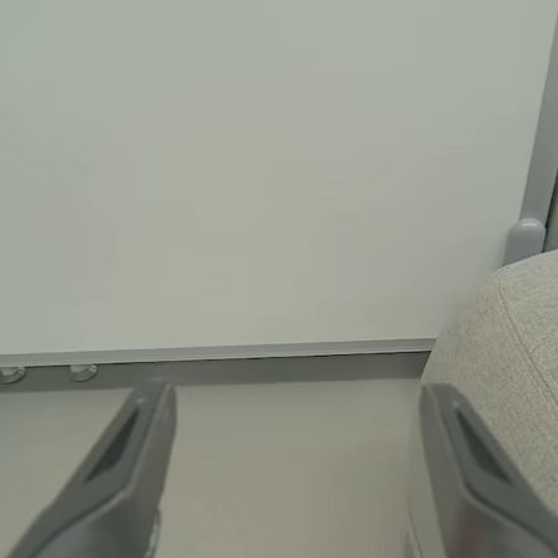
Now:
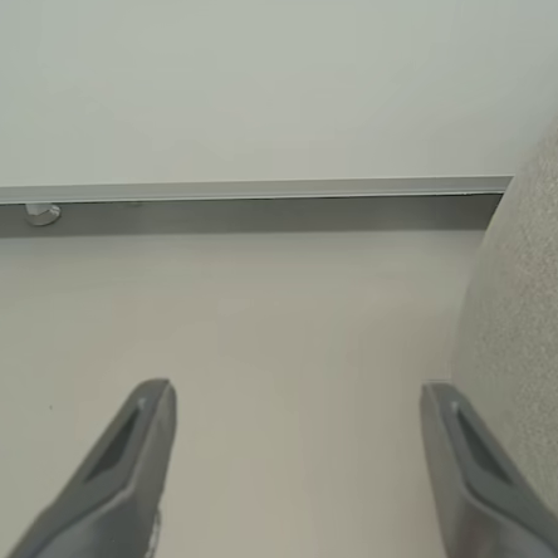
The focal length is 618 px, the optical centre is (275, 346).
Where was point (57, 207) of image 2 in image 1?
[95, 367]
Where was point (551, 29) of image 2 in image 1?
[468, 236]
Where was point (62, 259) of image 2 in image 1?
[98, 407]
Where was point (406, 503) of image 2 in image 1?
out of view
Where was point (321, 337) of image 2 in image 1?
[310, 467]
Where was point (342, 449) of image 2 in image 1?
[330, 557]
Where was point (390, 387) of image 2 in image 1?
[367, 506]
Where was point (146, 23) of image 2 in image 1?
[176, 237]
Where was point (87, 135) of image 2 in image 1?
[126, 313]
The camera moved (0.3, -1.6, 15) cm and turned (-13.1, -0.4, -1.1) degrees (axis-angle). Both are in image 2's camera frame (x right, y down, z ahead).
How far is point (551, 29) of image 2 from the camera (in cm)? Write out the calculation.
Same point in image 1: (468, 236)
Lens distortion: small
With the camera's turn undone = (468, 236) rotated by (13.1, 0.4, 1.1) degrees = (490, 85)
Shift in x = 490 - 551 = -61 px
Pixels from centre = 490 - 275 = 215 px
Depth = (focal length * move right - pixels from centre * move ahead) / shift = (618 * 0.3 - 215 * 15) / (-61) = (185.4 - 3225) / (-61) = -3039.6 / (-61) = 49.8 cm
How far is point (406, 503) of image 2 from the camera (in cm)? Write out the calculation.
Same point in image 1: out of view, so can't triangulate
Estimated depth ≈ 46.7 cm
